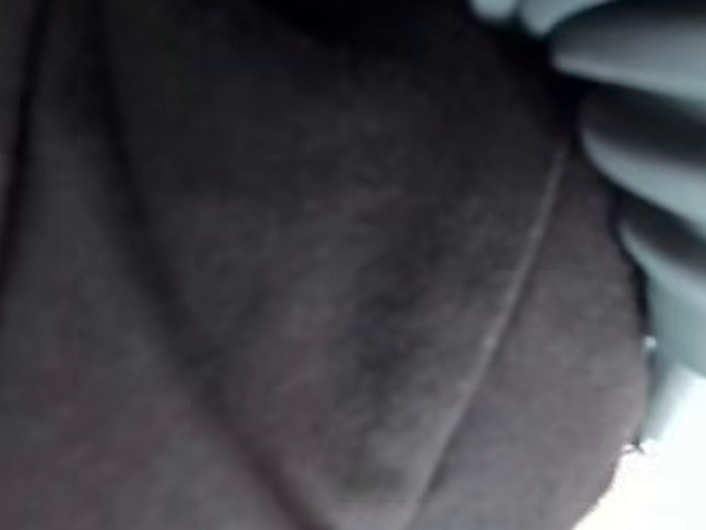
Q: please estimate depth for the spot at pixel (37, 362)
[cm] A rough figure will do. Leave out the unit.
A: 9
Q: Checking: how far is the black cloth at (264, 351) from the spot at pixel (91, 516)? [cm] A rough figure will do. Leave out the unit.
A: 3
